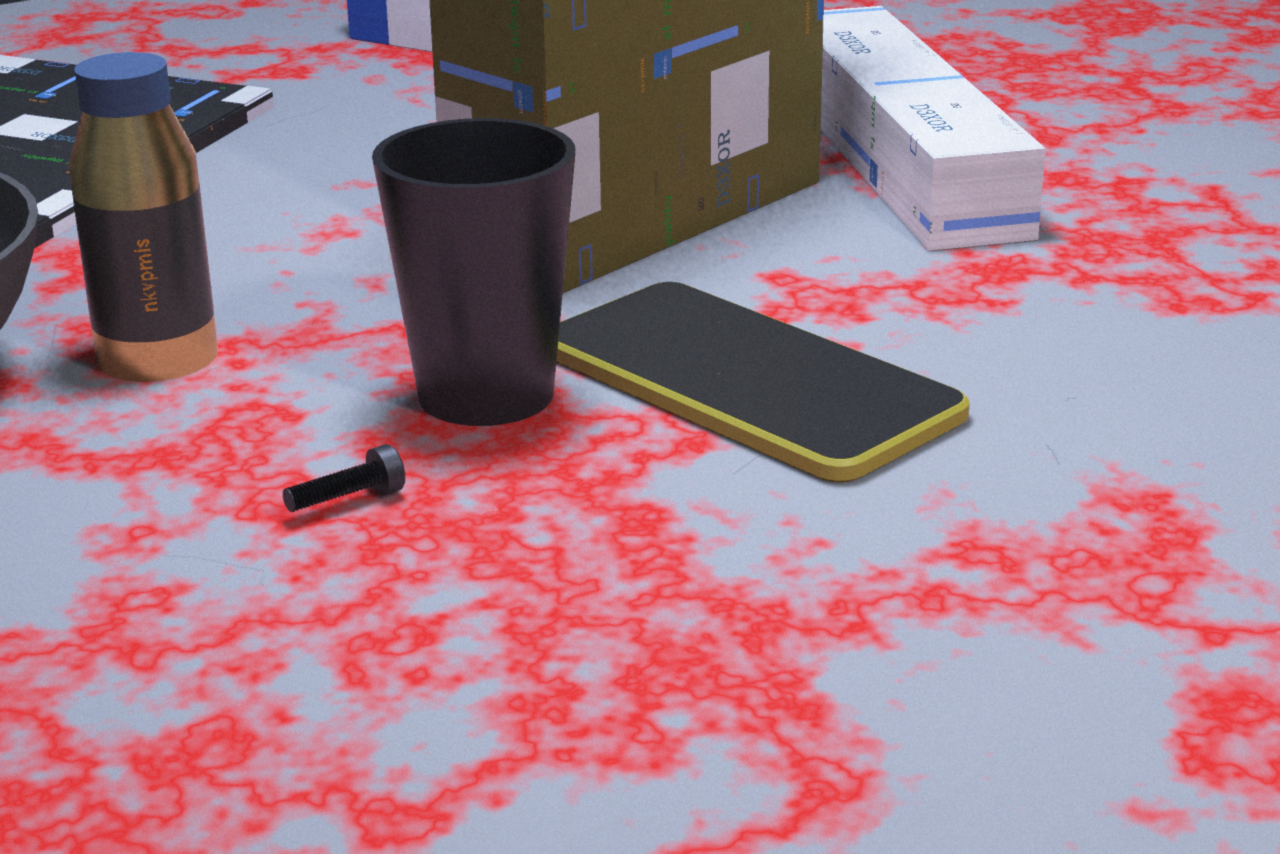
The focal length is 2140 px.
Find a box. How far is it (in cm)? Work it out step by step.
Position in the image: (926, 136)
Edge pixels: (874, 189), (967, 82)
Size in the image = sqrt((967 - 874)^2 + (189 - 82)^2) = 142 px
True size ≈ 6.0 cm
Depth = focal length * true size / size in the image = 2140 * 6.0 / 142 = 90.4 cm
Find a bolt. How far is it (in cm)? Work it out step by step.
Position in the image: (351, 480)
Edge pixels: (284, 503), (402, 463)
Size in the image = sqrt((402 - 284)^2 + (503 - 463)^2) = 125 px
True size ≈ 3.9 cm
Depth = focal length * true size / size in the image = 2140 * 3.9 / 125 = 66.8 cm
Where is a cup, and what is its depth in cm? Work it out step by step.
Position in the image: (479, 261)
Edge pixels: (474, 118), (474, 425)
Size in the image = 425 - 118 = 307 px
True size ≈ 10.3 cm
Depth = focal length * true size / size in the image = 2140 * 10.3 / 307 = 71.8 cm
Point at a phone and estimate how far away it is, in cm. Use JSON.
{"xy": [760, 380], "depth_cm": 71.8}
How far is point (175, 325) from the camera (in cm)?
73.6
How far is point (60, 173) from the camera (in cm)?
90.1
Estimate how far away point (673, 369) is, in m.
0.726
